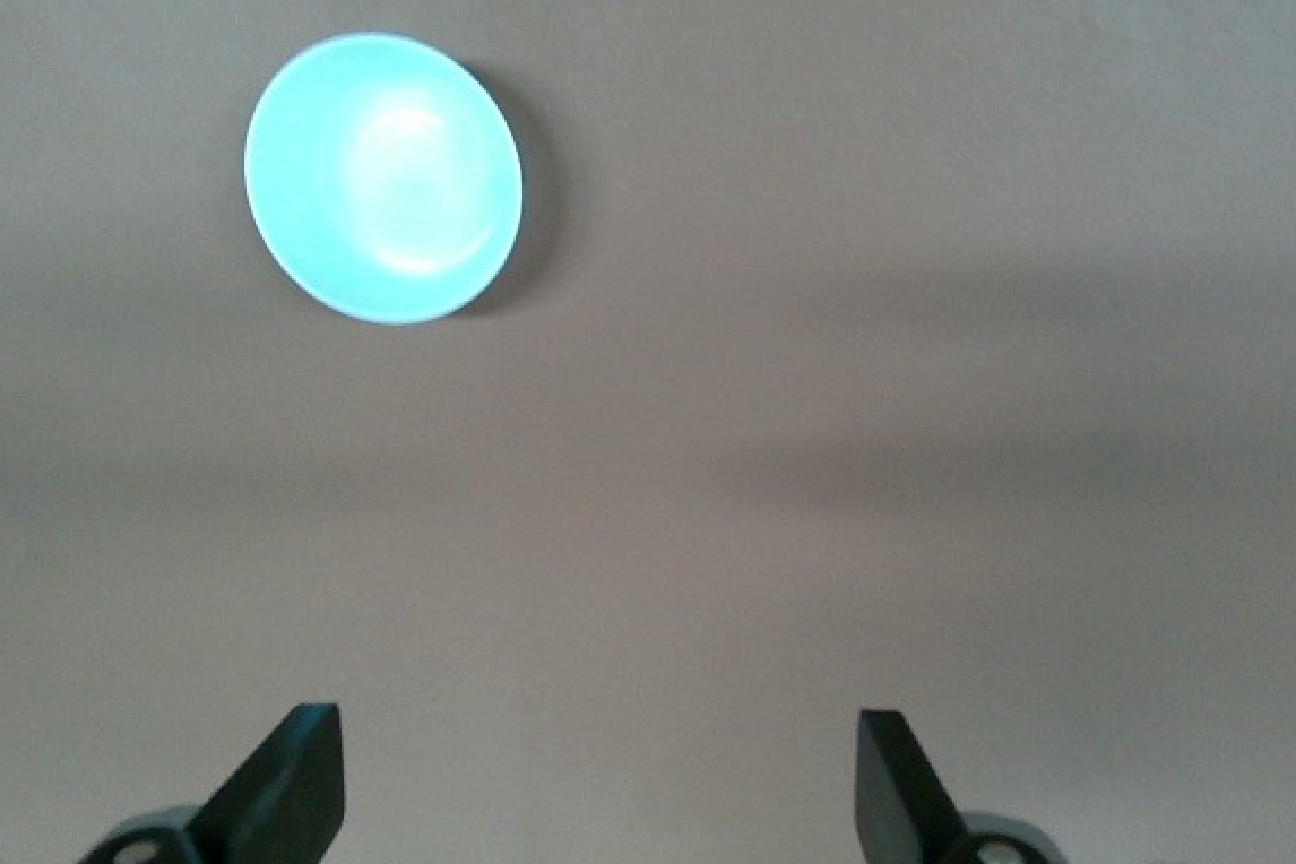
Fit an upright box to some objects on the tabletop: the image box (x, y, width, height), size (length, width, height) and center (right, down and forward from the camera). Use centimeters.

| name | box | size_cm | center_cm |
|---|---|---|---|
| light turquoise bowl | [244, 34, 278, 289] | [12.0, 11.6, 3.7] | [-11.4, -11.3, 39.7] |

